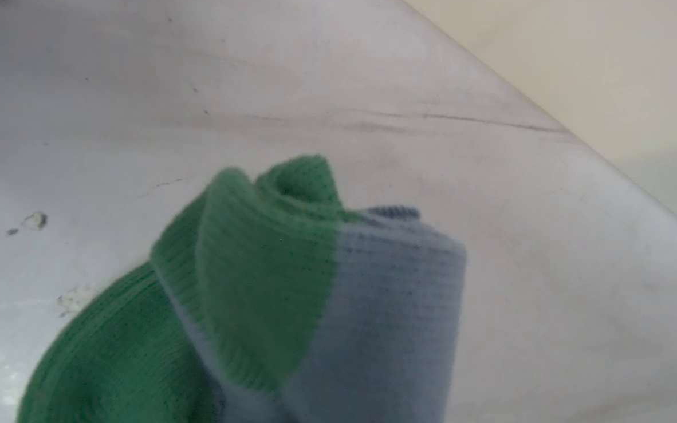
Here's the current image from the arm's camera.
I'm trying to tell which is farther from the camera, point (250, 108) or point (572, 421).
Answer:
Point (572, 421)
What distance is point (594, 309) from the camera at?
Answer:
14.9 cm
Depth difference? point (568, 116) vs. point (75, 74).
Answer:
3.2 cm
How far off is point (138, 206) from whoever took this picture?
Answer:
11.2 cm
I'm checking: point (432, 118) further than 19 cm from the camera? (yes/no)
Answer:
No
